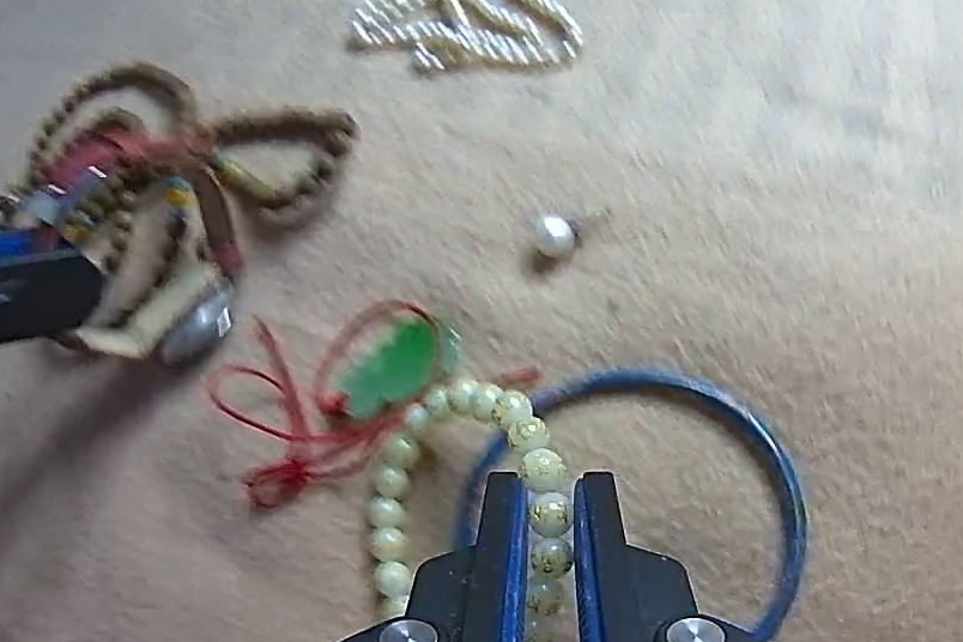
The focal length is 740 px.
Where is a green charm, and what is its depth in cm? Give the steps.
Location: (421, 353)
Opposite edges: (345, 400), (453, 329)
Size in the image = √((453 - 345)² + (400 - 329)²) = 129 px
Real size ≈ 3.1 cm
Distance = focal length · real size / size in the image = 740 · 3.1 / 129 = 17.8 cm
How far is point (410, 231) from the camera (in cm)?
18.3
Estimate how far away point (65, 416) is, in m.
0.19
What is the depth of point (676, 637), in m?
0.08
